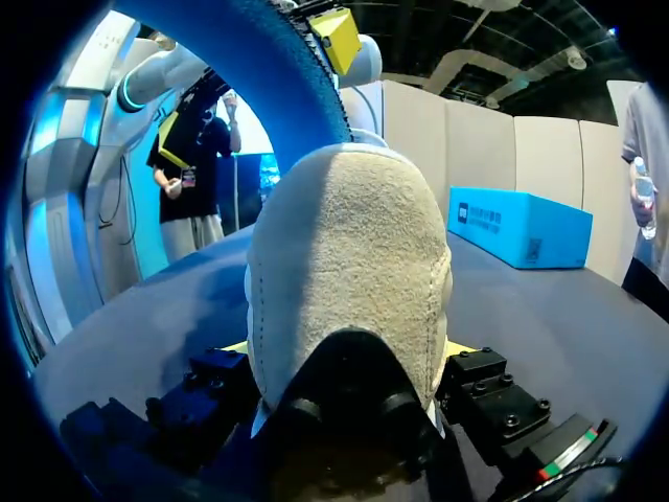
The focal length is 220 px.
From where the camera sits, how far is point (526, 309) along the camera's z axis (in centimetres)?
19.6

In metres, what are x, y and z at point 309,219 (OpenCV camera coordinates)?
(-0.014, -0.014, 0.076)

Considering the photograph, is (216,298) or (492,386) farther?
(216,298)

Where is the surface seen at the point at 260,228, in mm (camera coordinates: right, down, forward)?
(-35, -11, 81)

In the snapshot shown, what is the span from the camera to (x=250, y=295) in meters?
0.080

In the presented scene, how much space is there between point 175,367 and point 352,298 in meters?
0.154

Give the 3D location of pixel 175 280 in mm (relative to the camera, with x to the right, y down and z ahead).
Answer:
(-259, 35, 251)

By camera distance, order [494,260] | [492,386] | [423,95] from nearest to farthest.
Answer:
[492,386], [494,260], [423,95]

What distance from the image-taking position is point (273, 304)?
75 mm

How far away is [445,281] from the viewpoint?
8.2 centimetres

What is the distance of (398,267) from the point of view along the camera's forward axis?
0.249 feet

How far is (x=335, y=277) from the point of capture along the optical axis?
73 mm

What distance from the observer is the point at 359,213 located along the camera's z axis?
0.251 ft

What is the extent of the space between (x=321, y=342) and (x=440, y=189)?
6.724 ft

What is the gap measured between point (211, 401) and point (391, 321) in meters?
0.073

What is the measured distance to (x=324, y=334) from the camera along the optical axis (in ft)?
0.225

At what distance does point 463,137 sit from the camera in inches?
65.29

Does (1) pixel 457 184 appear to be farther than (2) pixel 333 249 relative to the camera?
Yes

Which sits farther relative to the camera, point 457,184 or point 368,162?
point 457,184

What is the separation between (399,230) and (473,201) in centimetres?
52.5

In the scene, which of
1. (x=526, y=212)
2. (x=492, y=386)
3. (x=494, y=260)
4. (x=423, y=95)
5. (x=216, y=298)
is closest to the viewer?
(x=492, y=386)

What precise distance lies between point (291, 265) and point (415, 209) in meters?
0.050
